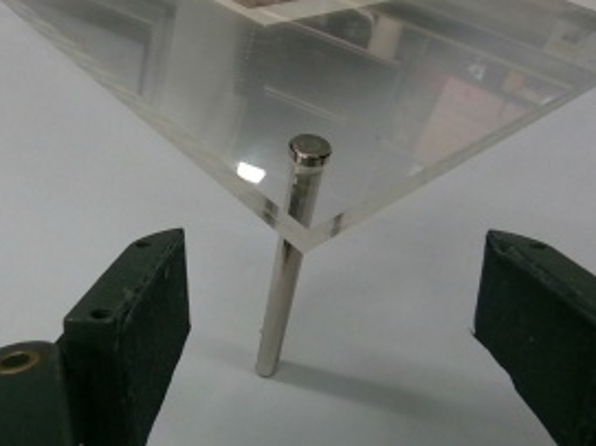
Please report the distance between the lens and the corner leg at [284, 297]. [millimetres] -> Close to 101 millimetres.
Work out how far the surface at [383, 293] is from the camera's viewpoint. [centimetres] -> Estimated at 14.0 centimetres.
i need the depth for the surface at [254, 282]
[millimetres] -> Around 143 millimetres.
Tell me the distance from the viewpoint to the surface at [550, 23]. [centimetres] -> 23.0 centimetres, roughly.
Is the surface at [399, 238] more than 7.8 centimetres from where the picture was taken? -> yes
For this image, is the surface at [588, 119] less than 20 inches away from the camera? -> yes
